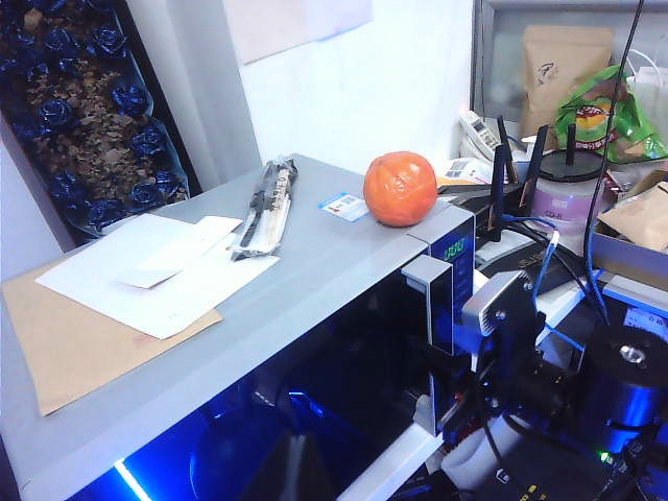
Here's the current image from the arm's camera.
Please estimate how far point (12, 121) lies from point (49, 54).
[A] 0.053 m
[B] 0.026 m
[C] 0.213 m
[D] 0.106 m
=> [D] 0.106 m
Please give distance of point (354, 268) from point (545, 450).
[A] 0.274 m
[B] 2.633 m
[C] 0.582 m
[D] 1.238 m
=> [C] 0.582 m
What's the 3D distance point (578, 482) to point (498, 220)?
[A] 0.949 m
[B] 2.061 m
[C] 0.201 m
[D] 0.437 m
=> [D] 0.437 m
